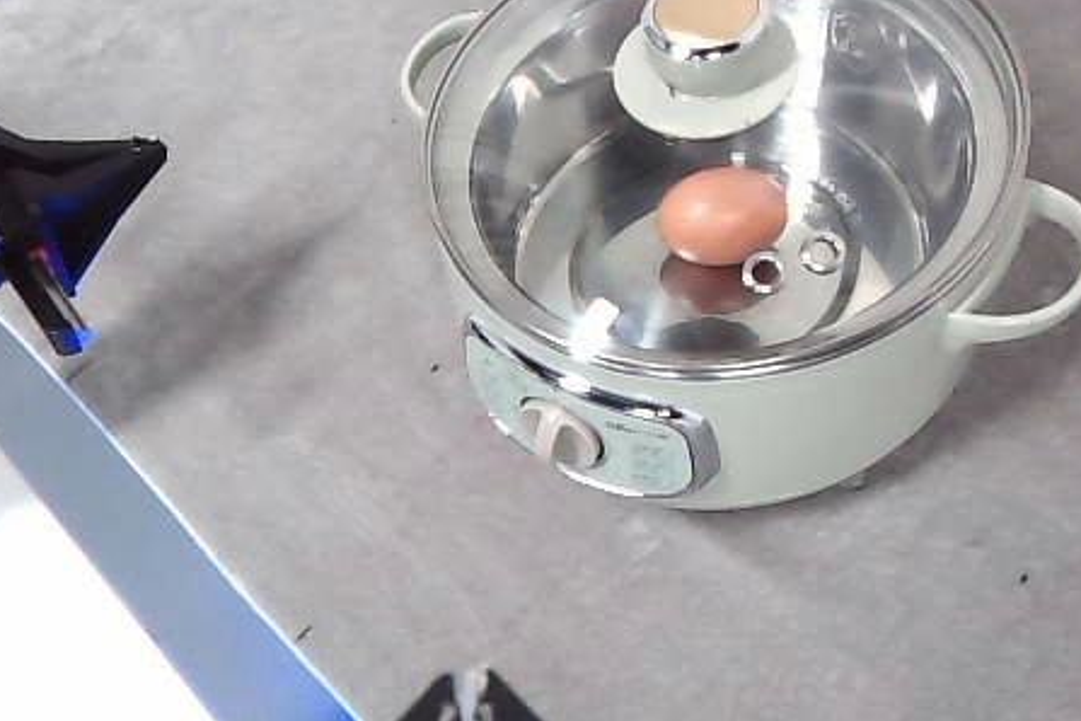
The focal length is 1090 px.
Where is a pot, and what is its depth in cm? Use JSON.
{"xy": [813, 436], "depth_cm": 43.6}
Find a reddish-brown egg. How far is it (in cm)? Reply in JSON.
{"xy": [721, 214], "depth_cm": 47.9}
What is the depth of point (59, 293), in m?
0.509
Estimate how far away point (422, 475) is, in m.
0.553
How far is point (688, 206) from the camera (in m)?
0.486
